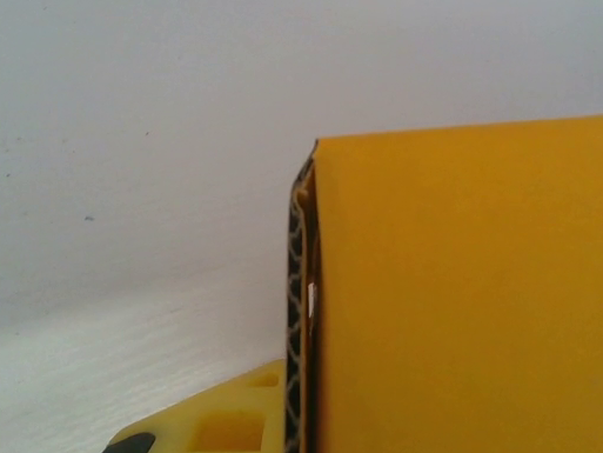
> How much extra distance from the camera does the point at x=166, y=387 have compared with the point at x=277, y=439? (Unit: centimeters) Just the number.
9.1
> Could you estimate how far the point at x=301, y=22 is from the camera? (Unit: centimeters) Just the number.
19.5
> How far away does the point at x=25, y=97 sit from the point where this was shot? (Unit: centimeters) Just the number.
15.1
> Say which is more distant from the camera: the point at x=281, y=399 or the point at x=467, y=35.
point at x=467, y=35
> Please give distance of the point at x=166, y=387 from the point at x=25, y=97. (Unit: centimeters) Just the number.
10.8
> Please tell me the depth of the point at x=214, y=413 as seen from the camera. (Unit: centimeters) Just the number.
7.3
